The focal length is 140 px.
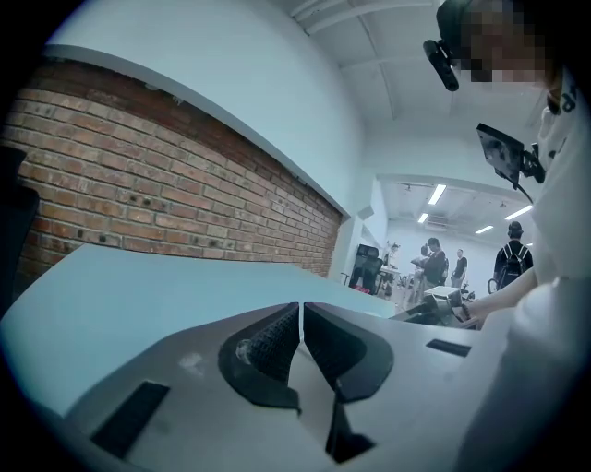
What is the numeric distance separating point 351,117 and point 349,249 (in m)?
1.700

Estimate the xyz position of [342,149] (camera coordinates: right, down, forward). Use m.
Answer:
(0.460, -0.897, 1.272)

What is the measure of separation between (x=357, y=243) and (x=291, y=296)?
1.732 meters

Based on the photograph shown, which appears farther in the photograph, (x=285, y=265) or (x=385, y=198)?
(x=385, y=198)

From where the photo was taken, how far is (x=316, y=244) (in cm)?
144.6

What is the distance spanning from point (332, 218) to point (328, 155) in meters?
0.744

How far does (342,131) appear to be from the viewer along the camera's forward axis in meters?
1.226

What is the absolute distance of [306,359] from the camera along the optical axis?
19.5cm

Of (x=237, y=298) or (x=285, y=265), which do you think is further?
(x=285, y=265)

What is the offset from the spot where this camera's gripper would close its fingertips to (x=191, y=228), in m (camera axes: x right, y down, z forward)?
(-0.501, -0.091, 0.450)

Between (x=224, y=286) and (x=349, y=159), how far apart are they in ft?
5.564

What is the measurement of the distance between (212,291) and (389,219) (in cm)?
541.4

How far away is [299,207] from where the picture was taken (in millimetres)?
1140

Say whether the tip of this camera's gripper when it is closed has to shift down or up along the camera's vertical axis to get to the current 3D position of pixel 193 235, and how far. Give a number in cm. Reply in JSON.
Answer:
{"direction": "up", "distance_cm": 5.7}

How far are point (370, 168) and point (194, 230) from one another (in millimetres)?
2098

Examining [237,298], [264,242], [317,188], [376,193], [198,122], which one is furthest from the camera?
[376,193]

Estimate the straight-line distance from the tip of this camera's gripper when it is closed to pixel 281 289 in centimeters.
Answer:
48.0

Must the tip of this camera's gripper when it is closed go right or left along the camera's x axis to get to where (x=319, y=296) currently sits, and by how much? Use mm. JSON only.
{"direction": "right", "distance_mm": 84}

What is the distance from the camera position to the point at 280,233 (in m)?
1.020

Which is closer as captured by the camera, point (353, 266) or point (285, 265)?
point (285, 265)

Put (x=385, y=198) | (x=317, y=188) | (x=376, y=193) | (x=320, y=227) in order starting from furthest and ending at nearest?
(x=385, y=198) > (x=376, y=193) > (x=320, y=227) > (x=317, y=188)

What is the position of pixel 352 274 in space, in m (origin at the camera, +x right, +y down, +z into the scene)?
(0.861, 0.601, 2.076)

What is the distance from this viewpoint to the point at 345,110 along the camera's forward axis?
1235 millimetres

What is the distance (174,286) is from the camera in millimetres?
308

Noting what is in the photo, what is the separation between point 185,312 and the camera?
23.2cm

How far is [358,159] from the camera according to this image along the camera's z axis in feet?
5.530

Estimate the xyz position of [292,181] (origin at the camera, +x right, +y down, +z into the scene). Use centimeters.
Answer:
(-4.0, -42.0, 101.7)
